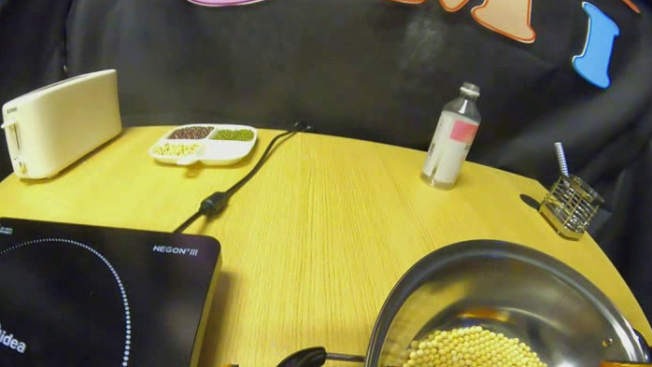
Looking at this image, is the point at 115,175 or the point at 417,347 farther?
the point at 115,175

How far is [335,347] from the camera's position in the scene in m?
0.178

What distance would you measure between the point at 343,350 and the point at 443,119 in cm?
37.8

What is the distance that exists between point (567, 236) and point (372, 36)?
1.696 feet

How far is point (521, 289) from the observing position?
19.9 centimetres

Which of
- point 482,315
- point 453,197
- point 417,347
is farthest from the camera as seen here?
point 453,197

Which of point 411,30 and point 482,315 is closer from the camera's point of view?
point 482,315

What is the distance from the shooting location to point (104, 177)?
342mm

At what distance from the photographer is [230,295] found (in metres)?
0.208

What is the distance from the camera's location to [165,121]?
0.606 meters

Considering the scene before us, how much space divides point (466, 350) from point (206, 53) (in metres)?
0.661

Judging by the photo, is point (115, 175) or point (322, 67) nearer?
point (115, 175)

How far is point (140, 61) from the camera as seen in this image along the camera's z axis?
1.694 ft

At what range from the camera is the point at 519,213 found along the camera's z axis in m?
0.423

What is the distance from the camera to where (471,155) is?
0.594 m

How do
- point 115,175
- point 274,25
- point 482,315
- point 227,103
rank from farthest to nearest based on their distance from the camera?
point 227,103
point 274,25
point 115,175
point 482,315

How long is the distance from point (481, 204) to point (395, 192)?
0.485 feet

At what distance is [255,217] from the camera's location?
12.18 inches

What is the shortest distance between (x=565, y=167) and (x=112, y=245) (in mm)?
611

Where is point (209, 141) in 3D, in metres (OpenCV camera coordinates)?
(-0.172, -0.079, 0.425)

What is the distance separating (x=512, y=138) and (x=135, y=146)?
73.2 centimetres

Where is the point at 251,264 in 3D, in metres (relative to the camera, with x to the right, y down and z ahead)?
(-0.065, 0.078, 0.243)

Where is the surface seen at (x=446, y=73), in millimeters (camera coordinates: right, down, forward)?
(221, -248, 501)
